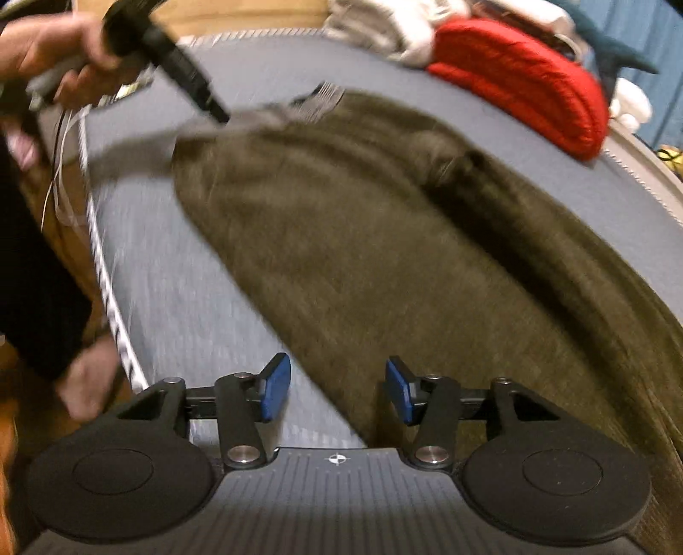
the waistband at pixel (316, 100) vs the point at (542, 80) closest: the waistband at pixel (316, 100)
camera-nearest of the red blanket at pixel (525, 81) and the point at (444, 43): the red blanket at pixel (525, 81)
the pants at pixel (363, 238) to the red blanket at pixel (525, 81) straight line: 77.9 cm
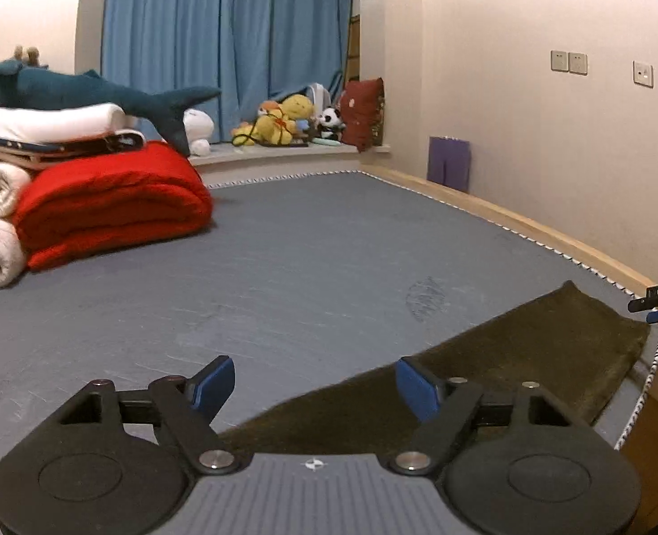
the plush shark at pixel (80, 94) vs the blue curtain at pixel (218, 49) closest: the plush shark
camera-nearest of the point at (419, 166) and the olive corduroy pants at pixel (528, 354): the olive corduroy pants at pixel (528, 354)
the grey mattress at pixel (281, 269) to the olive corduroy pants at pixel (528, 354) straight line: 48.9 cm
